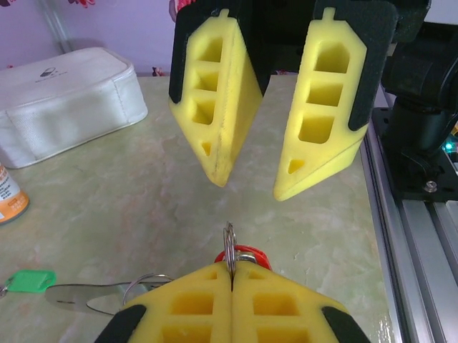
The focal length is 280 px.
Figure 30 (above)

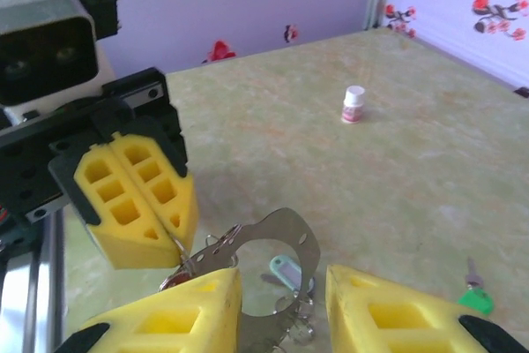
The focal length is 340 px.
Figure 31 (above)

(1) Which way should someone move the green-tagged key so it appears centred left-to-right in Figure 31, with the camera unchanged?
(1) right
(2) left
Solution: 2
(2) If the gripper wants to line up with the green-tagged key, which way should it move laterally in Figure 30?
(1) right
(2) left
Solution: 2
